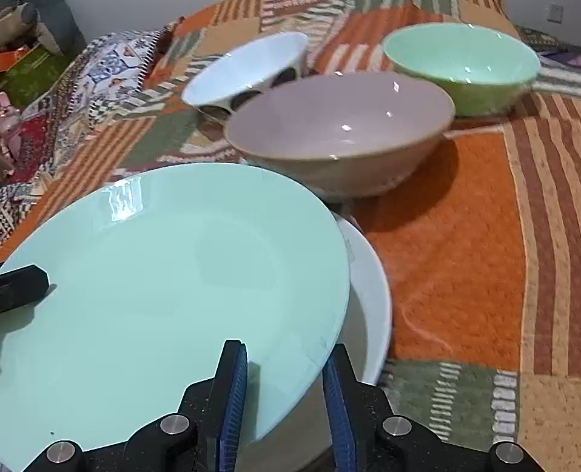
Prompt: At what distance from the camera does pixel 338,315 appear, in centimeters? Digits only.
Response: 12

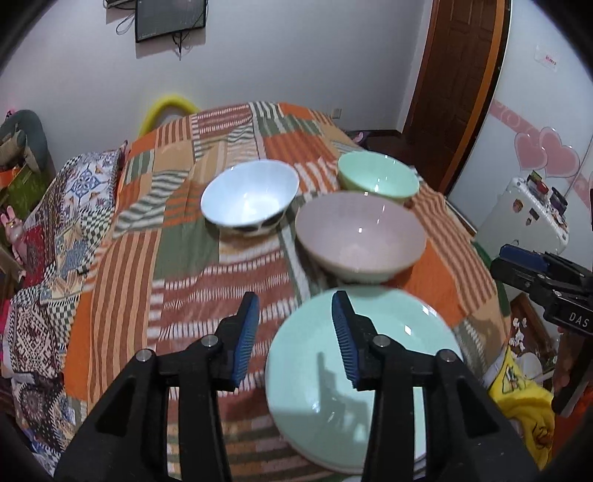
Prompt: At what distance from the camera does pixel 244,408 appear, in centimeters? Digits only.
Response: 17

